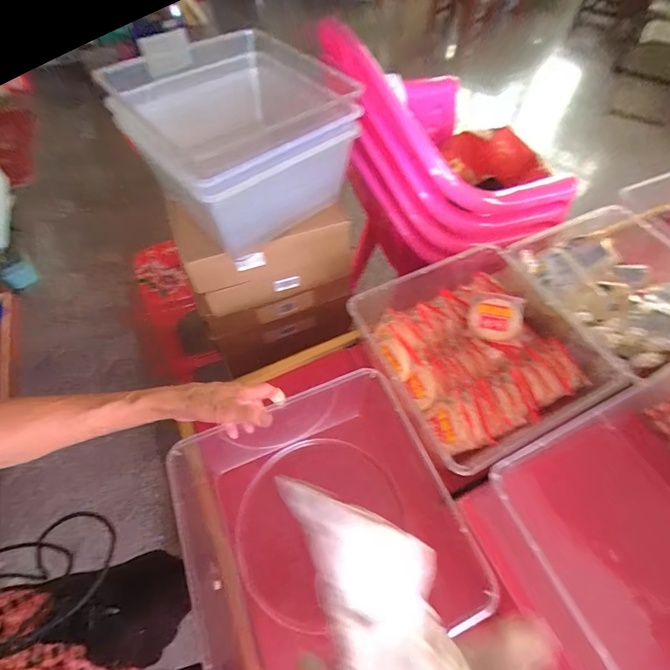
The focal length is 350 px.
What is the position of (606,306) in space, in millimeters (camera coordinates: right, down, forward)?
(467, -49, 610)

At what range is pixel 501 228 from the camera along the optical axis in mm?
838

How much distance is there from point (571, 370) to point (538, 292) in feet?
0.450

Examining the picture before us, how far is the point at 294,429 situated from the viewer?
1.939ft

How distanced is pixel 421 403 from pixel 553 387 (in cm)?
20.4

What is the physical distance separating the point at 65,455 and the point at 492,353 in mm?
1316

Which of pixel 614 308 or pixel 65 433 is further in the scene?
pixel 614 308

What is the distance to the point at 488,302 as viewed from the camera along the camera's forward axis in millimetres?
599

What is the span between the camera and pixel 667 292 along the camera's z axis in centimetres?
62.0

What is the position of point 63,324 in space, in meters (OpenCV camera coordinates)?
(-1.086, -0.042, 1.415)

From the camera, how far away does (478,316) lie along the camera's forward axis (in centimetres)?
60.0

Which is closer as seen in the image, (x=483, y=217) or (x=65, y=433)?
(x=65, y=433)

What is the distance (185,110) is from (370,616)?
726mm

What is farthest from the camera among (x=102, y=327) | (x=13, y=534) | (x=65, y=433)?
(x=102, y=327)

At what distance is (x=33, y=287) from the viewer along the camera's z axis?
1429mm

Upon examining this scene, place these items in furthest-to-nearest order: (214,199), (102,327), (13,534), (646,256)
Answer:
(102,327), (13,534), (646,256), (214,199)

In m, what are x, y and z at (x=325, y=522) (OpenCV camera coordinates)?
(-0.007, 0.129, 0.244)

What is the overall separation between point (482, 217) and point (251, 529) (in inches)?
31.10

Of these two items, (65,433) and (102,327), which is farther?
(102,327)

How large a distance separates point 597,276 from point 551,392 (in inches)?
10.47

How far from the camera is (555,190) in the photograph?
0.808 meters

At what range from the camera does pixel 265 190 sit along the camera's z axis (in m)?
0.538

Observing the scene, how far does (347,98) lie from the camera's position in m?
0.537
